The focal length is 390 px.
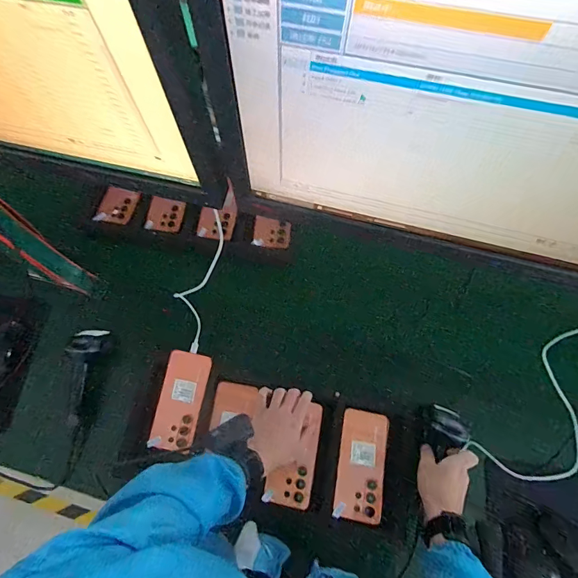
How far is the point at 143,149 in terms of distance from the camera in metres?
0.306

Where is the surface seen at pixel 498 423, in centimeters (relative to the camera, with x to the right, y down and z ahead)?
(31.4, 20.4, 62.0)

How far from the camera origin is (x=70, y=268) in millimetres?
710

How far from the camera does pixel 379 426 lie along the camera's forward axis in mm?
686

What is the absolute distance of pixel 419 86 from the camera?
200 millimetres

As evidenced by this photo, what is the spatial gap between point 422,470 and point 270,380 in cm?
30.2

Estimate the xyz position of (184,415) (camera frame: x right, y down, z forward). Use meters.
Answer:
(-0.187, 0.221, 0.668)

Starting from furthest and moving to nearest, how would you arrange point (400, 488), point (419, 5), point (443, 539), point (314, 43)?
point (400, 488) > point (443, 539) > point (314, 43) > point (419, 5)

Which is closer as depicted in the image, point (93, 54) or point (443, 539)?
point (93, 54)

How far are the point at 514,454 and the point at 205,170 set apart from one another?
590 millimetres

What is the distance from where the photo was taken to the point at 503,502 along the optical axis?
67.1 centimetres

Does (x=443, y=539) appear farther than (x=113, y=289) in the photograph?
No

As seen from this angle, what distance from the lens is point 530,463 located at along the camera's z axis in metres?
0.575

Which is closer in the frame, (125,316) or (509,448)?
(509,448)

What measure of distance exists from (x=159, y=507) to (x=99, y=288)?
1.492ft

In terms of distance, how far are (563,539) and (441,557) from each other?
277 mm

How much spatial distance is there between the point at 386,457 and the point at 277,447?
20.4cm

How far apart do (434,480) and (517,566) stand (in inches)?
8.24

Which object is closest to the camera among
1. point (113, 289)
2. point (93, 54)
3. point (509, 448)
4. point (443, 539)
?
point (93, 54)

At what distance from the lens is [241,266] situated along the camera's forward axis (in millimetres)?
804

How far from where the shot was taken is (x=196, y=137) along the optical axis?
0.276 metres

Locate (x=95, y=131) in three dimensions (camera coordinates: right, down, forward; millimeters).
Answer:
(-158, -127, 298)

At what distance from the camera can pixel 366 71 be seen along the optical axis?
197 mm
